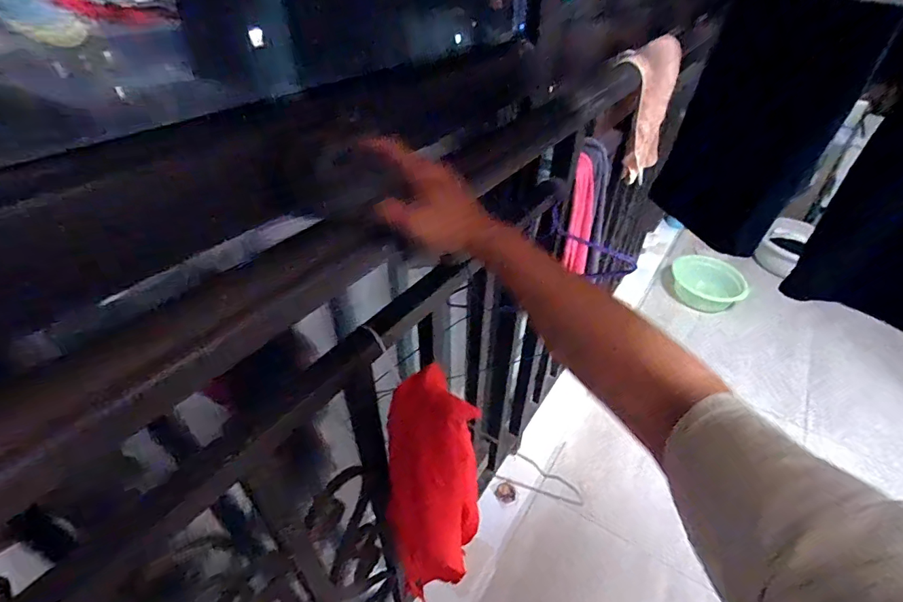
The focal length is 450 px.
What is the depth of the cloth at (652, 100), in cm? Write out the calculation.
Endpoints: (669, 34), (629, 184)
Physical size ≈ 37.6 cm
Size in pixels = sqrt((669 - 629)^2 + (184 - 34)^2) = 155 px
Depth = focal length * physical size / size in pixels = 450 * 37.6 / 155 = 109.2 cm
